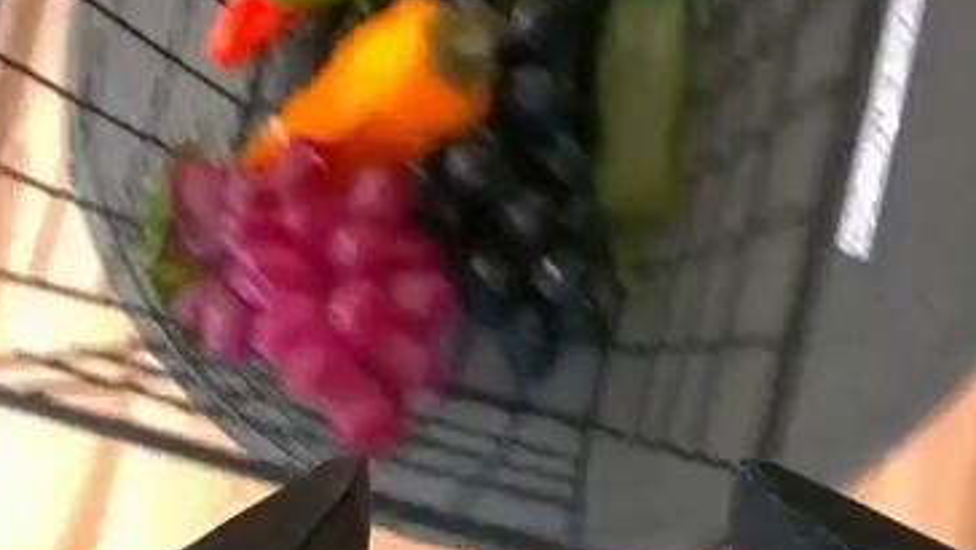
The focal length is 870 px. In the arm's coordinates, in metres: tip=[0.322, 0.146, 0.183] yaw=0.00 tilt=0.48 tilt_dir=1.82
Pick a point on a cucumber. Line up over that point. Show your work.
Cucumber: pixel (647, 22)
Spot straight below the gripper: (590, 467)
Gap right in the image ≈ 0.021 m
Gap up in the image ≈ 0.140 m
Image right, in the arm's axes = (cos(yaw), sin(yaw)) = (cos(0.00), sin(0.00)) = (1.000, 0.000)
Image up, in the arm's axes = (-sin(yaw), cos(yaw)) = (0.000, 1.000)
Move = gap right × image right + gap up × image up = 0.021 × (1.000, 0.000) + 0.140 × (0.000, 1.000) = (0.021, 0.140) m
Target = tip + move = (0.322, 0.146) + (0.021, 0.140) = (0.343, 0.286) m
Distance to move = √(0.021² + 0.140²) = 0.142 m
Already lined up (within 0.02 m)? 0.142 ≥ 0.02, so no
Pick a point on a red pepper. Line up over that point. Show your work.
Red pepper: pixel (253, 22)
Spot straight below the gripper: (590, 467)
Gap right in the image ≈ -0.113 m
Gap up in the image ≈ 0.152 m
Image right, in the arm's axes = (cos(yaw), sin(yaw)) = (cos(0.00), sin(0.00)) = (1.000, 0.000)
Image up, in the arm's axes = (-sin(yaw), cos(yaw)) = (0.000, 1.000)
Move = gap right × image right + gap up × image up = -0.113 × (1.000, 0.000) + 0.152 × (0.000, 1.000) = (-0.113, 0.152) m
Target = tip + move = (0.322, 0.146) + (-0.113, 0.152) = (0.209, 0.298) m
Distance to move = √((-0.113)² + 0.152²) = 0.189 m
Already lined up (within 0.02 m)? 0.189 ≥ 0.02, so no
